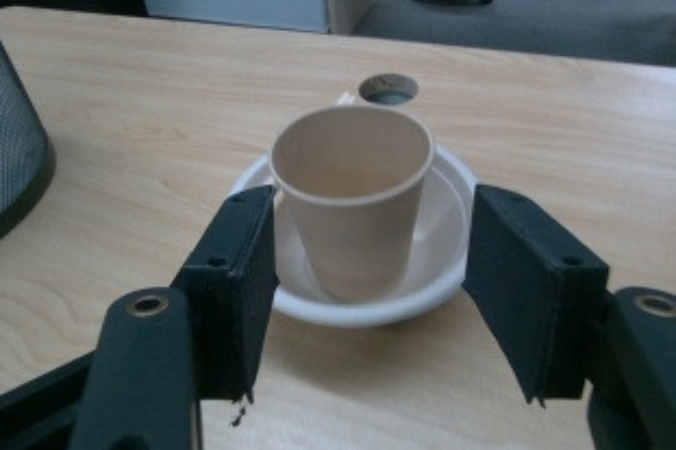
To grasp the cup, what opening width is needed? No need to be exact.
Roughly 0.06 metres
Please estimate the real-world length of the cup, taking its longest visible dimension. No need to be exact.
Roughly 0.10 metres
